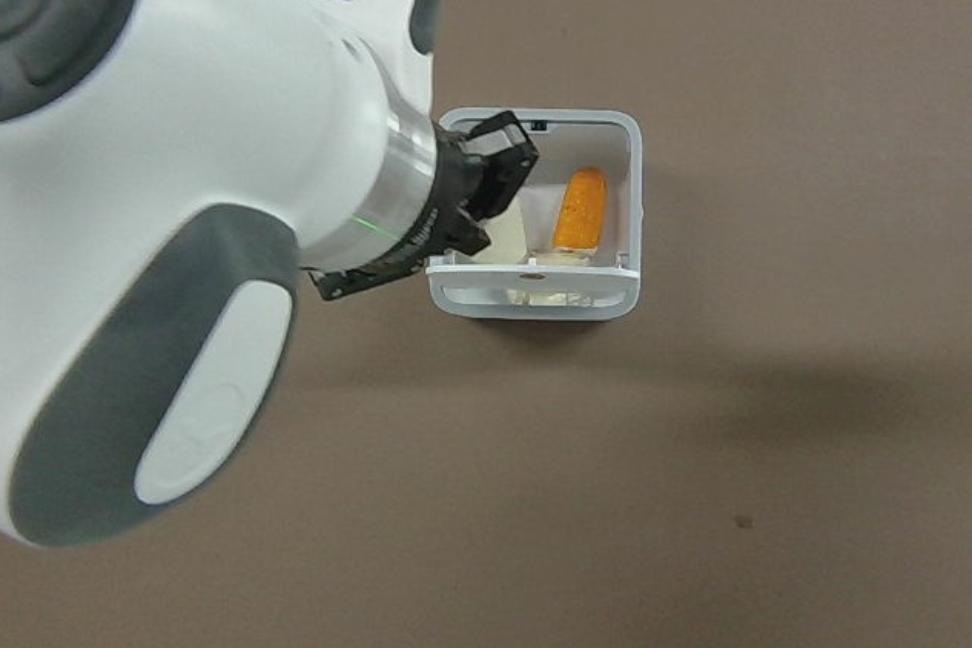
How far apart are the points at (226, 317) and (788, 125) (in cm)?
67.7
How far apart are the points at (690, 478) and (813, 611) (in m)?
0.14
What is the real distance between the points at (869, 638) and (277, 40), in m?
0.75
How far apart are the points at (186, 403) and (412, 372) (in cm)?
57.1
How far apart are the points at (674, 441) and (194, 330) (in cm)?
62.5
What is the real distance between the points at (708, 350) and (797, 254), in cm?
11.2
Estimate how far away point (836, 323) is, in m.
0.88
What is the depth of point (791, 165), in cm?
89.1
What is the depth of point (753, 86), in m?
0.90
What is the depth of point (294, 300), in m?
0.32
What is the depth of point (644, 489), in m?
0.85
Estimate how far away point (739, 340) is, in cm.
86.7
